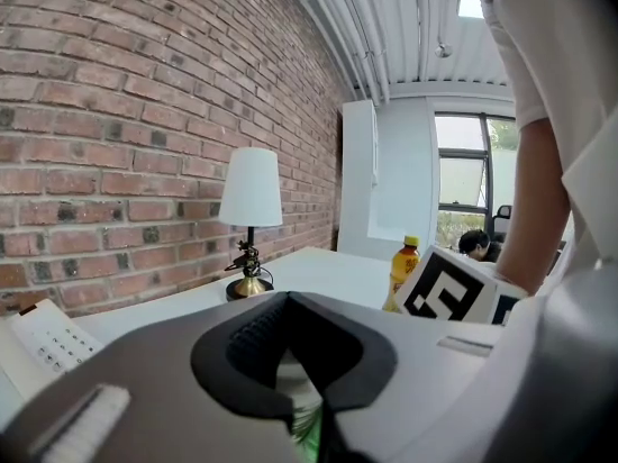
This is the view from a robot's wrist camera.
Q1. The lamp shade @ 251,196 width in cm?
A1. 12.3 centimetres

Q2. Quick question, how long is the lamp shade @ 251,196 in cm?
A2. 17.3 centimetres

